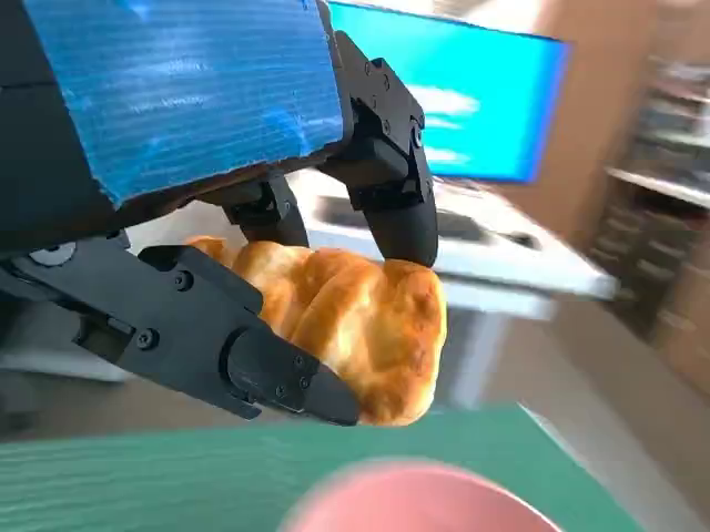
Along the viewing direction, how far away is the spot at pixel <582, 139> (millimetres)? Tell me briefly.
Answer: 2401 mm, roughly.
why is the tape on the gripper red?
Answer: it's not red, it's blue
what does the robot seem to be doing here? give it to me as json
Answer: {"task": "holding a piece of food in the gripper, possibly moving it to or from the round container below"}
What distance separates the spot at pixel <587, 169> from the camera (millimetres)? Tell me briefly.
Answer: Maybe 2466 mm.
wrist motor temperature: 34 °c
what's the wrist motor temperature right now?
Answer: the wrist motor is at 34 °c.
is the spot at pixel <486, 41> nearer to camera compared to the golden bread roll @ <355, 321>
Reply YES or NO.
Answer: NO
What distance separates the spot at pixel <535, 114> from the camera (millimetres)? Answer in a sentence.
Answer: It's about 969 mm away.
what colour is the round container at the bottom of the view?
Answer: pink
